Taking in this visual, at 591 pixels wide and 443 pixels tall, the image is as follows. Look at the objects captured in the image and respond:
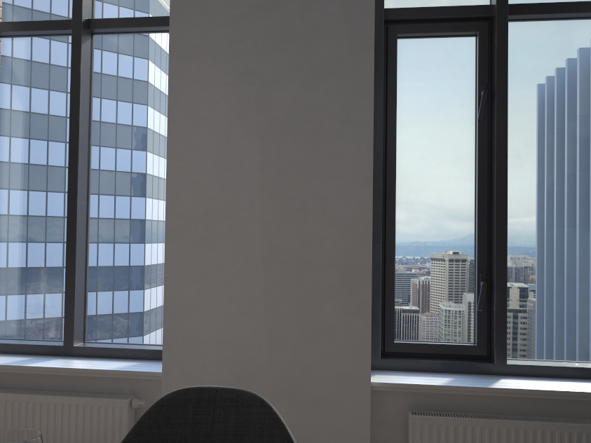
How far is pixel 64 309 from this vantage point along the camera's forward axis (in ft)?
11.6

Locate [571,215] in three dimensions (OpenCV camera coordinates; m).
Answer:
(1.43, -0.03, 3.27)

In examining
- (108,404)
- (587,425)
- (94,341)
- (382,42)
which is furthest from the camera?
(94,341)

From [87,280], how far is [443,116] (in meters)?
2.19

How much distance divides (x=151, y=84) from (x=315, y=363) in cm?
182

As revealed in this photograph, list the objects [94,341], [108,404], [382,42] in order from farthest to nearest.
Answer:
[94,341] → [382,42] → [108,404]

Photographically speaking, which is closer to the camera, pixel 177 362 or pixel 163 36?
pixel 177 362

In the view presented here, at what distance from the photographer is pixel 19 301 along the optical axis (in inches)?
141

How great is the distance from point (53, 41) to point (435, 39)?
219 cm

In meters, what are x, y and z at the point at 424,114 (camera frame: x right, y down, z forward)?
(0.69, -0.57, 3.36)

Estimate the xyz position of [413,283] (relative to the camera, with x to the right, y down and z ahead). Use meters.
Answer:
(0.63, 0.33, 3.34)

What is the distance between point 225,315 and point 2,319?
151cm

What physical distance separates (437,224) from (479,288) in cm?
39

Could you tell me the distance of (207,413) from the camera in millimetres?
1519

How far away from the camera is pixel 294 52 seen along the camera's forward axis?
9.76 ft

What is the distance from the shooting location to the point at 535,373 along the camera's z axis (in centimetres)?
314

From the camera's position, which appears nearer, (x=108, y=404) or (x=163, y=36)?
(x=108, y=404)

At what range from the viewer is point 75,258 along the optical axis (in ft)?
11.2

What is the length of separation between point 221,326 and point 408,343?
100 centimetres

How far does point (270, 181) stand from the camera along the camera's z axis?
9.73ft

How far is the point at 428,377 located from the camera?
10.1 ft

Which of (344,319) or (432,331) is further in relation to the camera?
(432,331)

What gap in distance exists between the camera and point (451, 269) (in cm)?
332
